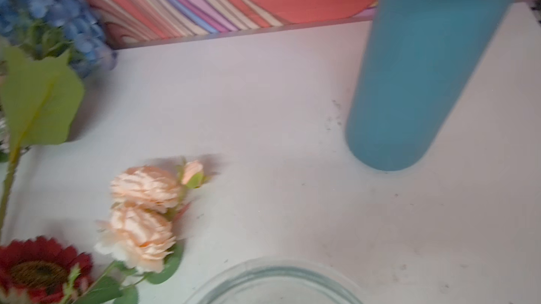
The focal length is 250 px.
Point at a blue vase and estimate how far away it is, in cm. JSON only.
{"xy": [443, 3], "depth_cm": 14.6}
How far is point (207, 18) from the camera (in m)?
0.444
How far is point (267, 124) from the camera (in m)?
0.349
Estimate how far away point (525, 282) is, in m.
0.241
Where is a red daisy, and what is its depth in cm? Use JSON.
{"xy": [27, 269], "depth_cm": 25.8}
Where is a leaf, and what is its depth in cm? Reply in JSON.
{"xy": [42, 88], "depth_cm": 33.7}
